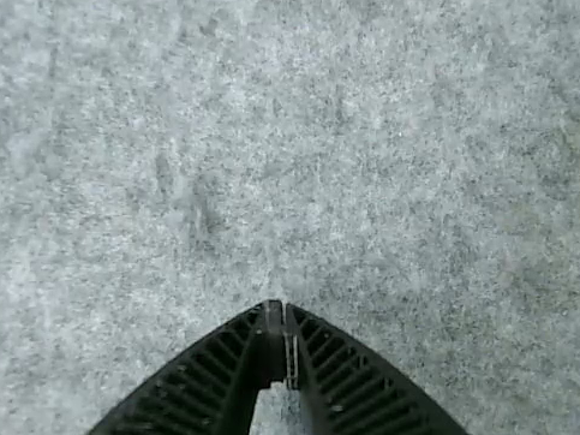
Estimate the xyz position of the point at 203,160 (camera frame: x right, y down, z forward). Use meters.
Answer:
(-0.025, -0.016, 0.157)

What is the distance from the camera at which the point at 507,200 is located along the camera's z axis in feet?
0.489

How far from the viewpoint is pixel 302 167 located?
0.155 m

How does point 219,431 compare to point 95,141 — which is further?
point 95,141

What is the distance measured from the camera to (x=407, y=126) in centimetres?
15.5

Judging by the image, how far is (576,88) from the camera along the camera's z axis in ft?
0.506

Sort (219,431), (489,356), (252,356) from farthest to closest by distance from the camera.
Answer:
(489,356), (252,356), (219,431)

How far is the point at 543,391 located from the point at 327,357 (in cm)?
6.6

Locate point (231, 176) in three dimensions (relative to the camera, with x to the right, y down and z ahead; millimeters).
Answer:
(-17, -12, 156)

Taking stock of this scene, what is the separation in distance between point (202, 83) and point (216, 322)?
0.070 meters

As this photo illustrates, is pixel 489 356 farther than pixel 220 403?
Yes

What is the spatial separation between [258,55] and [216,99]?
1.8 centimetres

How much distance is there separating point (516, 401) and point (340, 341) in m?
0.058

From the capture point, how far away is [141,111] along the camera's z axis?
0.162 m

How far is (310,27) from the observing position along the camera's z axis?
16.4 centimetres

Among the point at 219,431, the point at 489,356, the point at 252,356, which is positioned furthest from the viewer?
the point at 489,356

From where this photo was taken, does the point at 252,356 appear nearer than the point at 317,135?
Yes

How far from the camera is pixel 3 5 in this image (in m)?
0.172

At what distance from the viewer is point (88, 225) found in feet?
0.509

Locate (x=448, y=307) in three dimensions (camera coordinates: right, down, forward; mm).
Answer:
(42, 24, 144)

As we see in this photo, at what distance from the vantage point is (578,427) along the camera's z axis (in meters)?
0.136

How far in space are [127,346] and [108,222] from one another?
3.5cm

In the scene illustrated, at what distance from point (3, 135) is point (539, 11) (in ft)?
0.529
